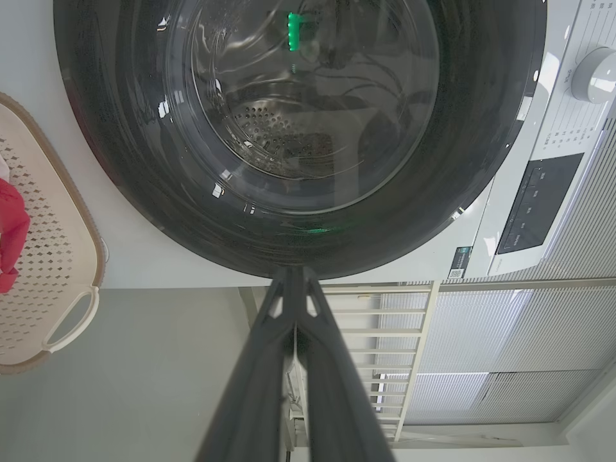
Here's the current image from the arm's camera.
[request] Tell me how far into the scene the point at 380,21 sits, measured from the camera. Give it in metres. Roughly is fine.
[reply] 0.35
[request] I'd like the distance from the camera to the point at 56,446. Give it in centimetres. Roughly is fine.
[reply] 55
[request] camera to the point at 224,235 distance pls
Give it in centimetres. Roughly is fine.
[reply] 45
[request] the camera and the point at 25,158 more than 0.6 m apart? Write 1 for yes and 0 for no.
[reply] 0
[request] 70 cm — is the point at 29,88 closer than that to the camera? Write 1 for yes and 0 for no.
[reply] 1
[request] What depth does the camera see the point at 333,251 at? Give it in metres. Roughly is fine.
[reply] 0.45
